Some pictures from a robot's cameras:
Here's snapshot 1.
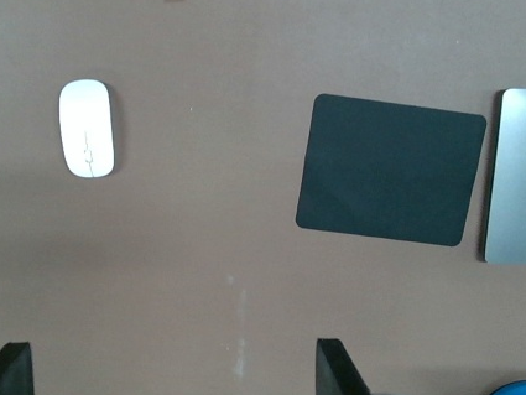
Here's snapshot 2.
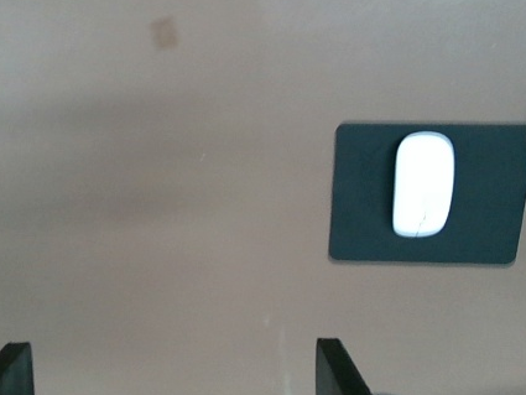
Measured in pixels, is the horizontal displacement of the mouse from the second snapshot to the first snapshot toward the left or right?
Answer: Left.
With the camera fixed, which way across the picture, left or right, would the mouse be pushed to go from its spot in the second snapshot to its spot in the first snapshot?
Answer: Left.
